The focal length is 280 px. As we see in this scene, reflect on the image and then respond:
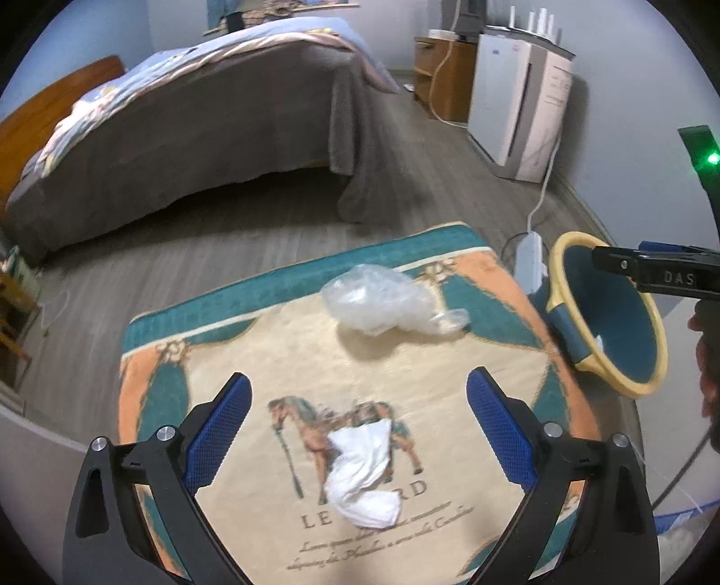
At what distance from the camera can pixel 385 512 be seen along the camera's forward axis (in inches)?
6.94

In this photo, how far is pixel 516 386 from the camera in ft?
0.77

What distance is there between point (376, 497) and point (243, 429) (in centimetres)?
13.7

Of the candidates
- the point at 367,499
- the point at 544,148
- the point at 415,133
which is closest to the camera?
the point at 367,499

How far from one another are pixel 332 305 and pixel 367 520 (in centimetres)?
19.4

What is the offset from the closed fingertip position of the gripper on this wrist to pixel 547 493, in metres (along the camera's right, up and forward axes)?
(0.044, -0.011, -0.089)

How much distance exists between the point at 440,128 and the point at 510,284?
4.107 feet

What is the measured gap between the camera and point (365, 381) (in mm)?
254

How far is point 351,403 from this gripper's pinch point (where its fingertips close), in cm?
12.8

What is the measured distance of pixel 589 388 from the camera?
0.23 m

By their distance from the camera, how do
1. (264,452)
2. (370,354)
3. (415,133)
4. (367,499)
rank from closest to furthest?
(367,499) → (264,452) → (370,354) → (415,133)

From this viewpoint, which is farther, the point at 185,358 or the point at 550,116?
the point at 550,116

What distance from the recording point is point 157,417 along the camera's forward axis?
221 millimetres

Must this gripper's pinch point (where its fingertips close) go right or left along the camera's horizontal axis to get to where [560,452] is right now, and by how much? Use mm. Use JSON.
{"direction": "right", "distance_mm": 56}

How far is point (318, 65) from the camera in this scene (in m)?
0.44

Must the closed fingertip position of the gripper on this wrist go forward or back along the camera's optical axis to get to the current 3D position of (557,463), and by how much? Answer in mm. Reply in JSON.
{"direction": "back", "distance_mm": 81}

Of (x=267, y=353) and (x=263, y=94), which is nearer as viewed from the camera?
(x=267, y=353)

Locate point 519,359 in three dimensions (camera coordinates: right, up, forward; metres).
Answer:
(0.164, -0.064, 0.249)

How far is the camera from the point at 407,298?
0.26m

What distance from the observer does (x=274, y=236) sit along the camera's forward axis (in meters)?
0.71

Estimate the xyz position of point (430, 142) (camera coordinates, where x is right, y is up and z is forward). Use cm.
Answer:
(31.0, 68.8, 106.6)

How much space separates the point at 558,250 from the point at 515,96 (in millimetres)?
750

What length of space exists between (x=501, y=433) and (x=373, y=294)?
0.19 meters

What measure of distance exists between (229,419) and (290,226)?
0.70 meters

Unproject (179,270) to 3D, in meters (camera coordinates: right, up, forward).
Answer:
(-0.504, 0.076, 0.653)

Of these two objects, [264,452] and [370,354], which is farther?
[370,354]

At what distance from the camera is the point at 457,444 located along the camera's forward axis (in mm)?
213
